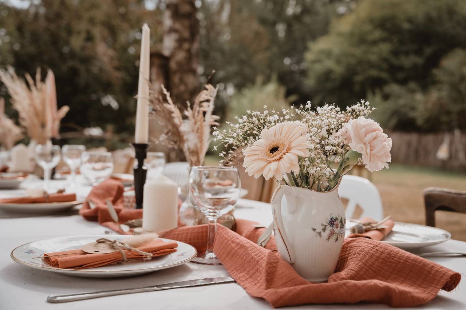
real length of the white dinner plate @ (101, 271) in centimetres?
24.1 cm

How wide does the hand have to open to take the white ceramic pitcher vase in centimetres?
9.1 cm

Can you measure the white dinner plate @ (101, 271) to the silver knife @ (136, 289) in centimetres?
5.3 cm

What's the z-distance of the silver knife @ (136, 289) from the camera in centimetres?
76.9 cm

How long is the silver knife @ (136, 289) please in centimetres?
22.1 cm

